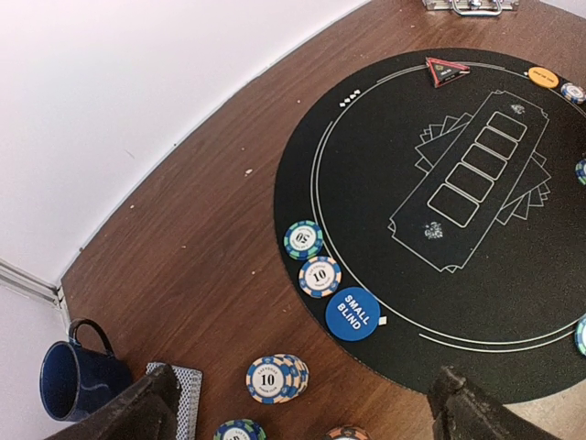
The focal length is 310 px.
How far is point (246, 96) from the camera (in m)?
0.486
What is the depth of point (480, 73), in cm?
35.6
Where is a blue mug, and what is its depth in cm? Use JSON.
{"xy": [82, 378], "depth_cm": 22.9}
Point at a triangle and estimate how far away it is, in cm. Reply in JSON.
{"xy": [446, 72], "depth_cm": 36.5}
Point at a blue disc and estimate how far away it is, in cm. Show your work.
Position in the image: (352, 312)
Opposite edges: (333, 333), (372, 295)
Apparent size = √((372 − 333)² + (333 − 295)²) = 54 px
Real size ≈ 4.8 cm
Distance = focal length × real size ÷ apparent size = 310 × 4.8 ÷ 54 = 27.6 cm
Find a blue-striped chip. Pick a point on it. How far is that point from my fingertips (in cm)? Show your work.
Where the fingertips would meet: pixel (304, 389), depth ≈ 9.3 cm
Blue-striped chip: pixel (304, 237), depth ≈ 31.0 cm
Forward = object depth − fingertip depth = 31.0 − 9.3 = 21.7 cm
Right of the fingertips ≈ 0.2 cm
Down from the fingertips ≈ -4.4 cm
Distance = √(forward² + right² + down²) = √(21.7² + 0.2² + (-4.4)²) = 22.1 cm
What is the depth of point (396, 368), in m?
0.231
